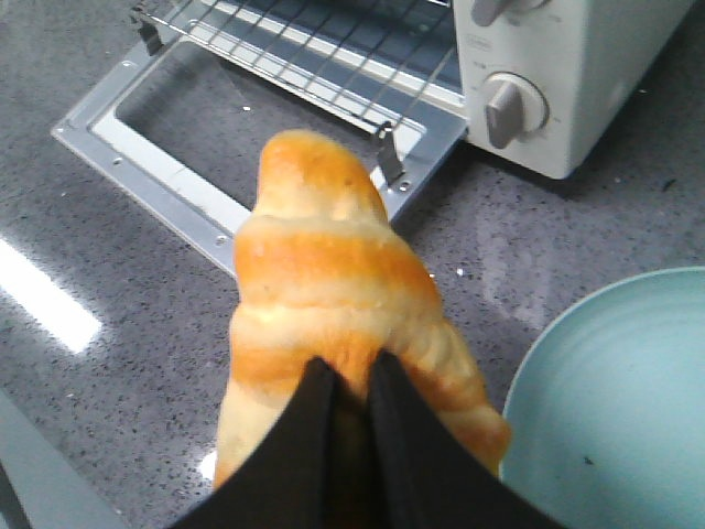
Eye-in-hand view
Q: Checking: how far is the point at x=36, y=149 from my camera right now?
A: 47.9 cm
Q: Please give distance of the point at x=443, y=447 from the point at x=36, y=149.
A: 51.0 cm
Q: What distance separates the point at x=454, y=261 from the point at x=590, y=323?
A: 8.5 cm
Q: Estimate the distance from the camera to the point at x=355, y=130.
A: 39.7 cm
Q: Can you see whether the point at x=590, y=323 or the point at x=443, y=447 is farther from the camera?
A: the point at x=590, y=323
